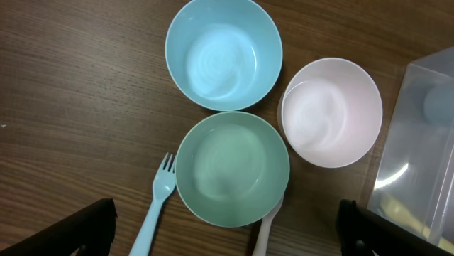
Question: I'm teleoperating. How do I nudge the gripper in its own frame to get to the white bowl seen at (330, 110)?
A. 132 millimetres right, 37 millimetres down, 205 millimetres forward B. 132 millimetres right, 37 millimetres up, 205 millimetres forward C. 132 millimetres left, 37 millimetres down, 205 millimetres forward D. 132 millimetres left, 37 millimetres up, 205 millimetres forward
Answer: A. 132 millimetres right, 37 millimetres down, 205 millimetres forward

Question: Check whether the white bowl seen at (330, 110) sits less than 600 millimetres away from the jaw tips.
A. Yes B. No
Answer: A. Yes

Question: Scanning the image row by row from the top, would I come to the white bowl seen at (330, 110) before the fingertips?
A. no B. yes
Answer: B. yes

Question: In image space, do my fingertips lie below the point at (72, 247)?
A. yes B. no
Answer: B. no

